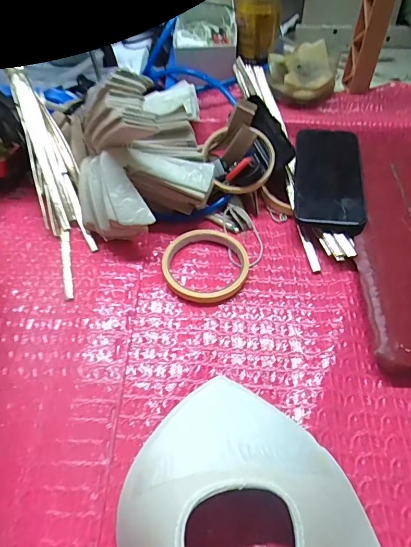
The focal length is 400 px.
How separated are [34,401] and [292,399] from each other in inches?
8.47

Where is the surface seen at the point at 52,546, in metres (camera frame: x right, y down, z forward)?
(-0.103, 0.184, 0.268)

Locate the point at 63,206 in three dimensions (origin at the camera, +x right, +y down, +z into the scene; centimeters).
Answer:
(-16.4, -7.7, 45.8)

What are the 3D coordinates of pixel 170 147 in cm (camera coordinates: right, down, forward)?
(-3.8, -13.9, 43.9)

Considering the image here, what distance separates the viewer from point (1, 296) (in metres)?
0.401

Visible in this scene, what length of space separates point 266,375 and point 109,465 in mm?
146

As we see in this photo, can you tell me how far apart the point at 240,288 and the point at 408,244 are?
0.599ft

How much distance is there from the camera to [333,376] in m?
0.343

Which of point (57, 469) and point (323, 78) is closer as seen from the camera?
point (57, 469)

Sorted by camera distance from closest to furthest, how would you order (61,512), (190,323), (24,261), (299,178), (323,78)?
(61,512), (190,323), (24,261), (299,178), (323,78)

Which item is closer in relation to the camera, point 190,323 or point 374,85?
point 190,323

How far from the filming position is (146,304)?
1.298 ft

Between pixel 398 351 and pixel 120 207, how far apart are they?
0.293 meters

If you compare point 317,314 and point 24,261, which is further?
point 24,261

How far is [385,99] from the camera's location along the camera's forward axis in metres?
0.567

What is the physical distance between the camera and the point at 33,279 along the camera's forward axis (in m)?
0.415

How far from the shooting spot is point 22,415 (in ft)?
1.070

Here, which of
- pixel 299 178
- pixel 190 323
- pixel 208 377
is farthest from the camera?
pixel 299 178

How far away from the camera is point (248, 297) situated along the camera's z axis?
0.403 metres

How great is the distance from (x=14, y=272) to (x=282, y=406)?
30.2cm

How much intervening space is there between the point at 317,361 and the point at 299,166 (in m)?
0.258

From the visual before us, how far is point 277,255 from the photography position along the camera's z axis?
1.439 feet

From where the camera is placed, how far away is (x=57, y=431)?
31.7 centimetres
